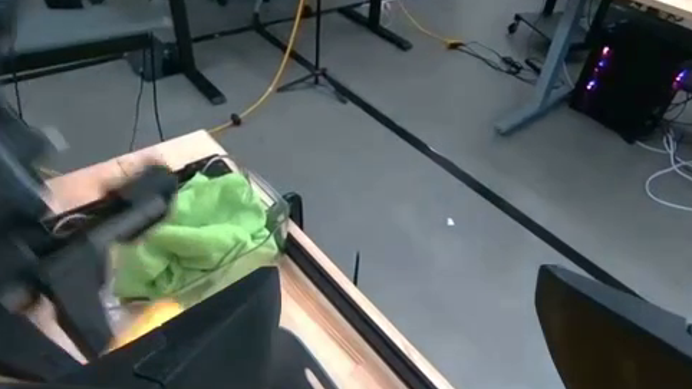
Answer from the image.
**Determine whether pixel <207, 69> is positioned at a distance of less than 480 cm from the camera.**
yes

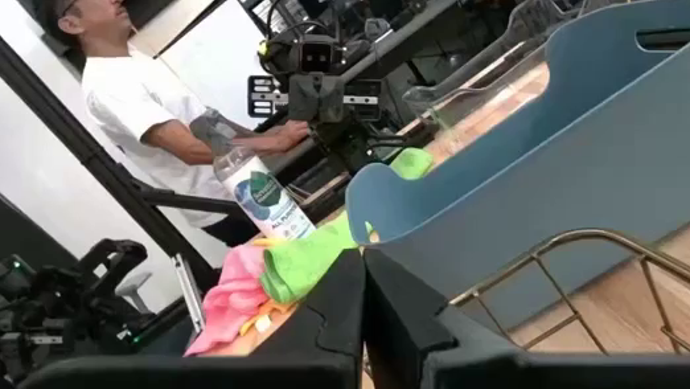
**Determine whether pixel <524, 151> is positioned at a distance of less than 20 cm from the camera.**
no

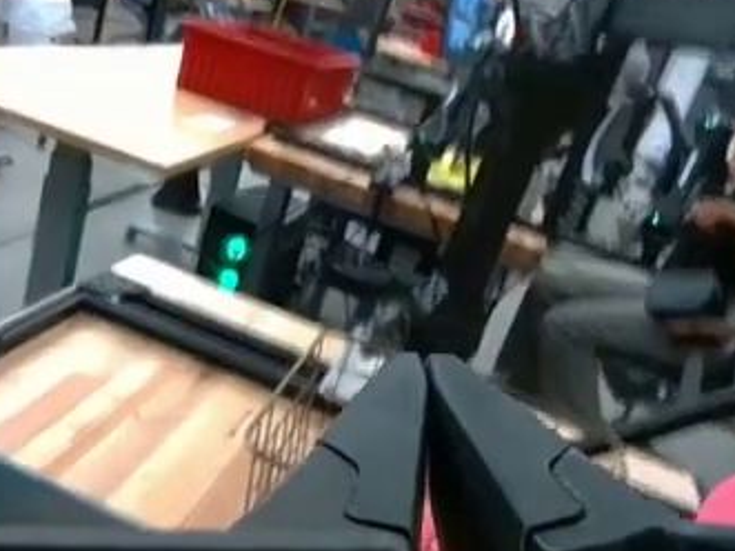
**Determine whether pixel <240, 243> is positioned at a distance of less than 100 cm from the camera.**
no

